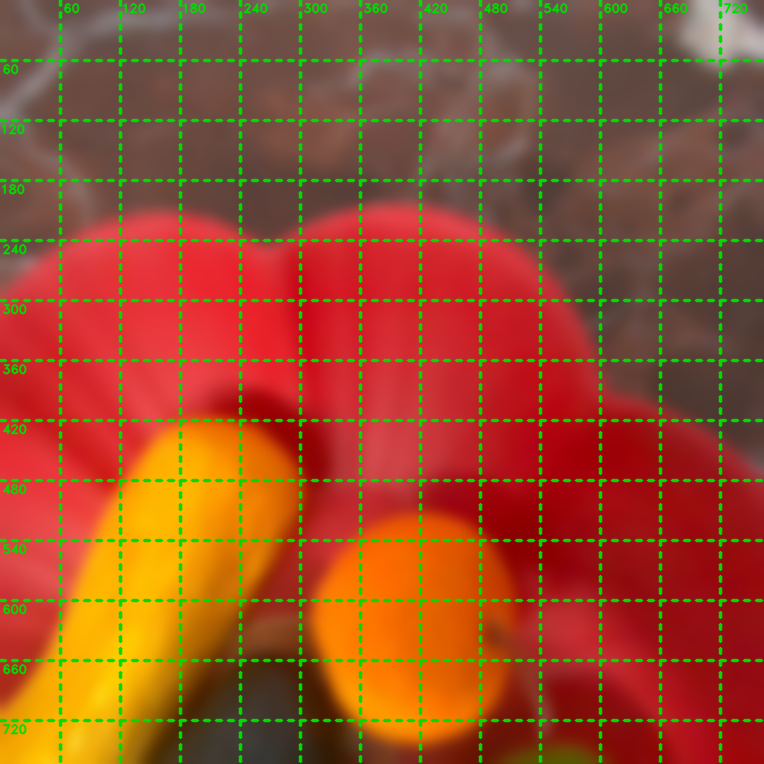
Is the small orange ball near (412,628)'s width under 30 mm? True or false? false
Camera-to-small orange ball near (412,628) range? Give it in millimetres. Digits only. 157
